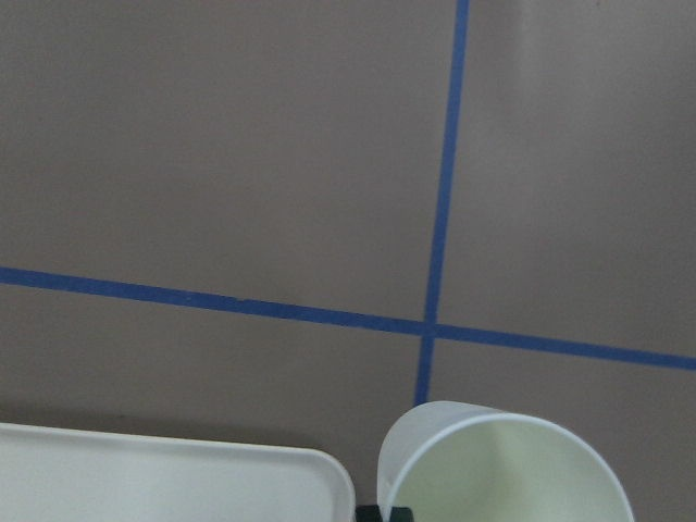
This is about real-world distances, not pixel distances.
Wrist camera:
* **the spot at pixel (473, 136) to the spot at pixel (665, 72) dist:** 7.5 inches
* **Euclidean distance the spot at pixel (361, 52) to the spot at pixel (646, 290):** 11.3 inches
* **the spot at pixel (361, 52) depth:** 14.9 inches
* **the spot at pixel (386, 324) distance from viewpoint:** 13.9 inches
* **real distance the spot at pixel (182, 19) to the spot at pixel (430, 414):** 12.3 inches
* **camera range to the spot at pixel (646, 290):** 15.6 inches
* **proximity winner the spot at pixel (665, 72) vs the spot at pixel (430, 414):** the spot at pixel (430, 414)
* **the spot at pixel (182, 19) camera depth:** 14.0 inches
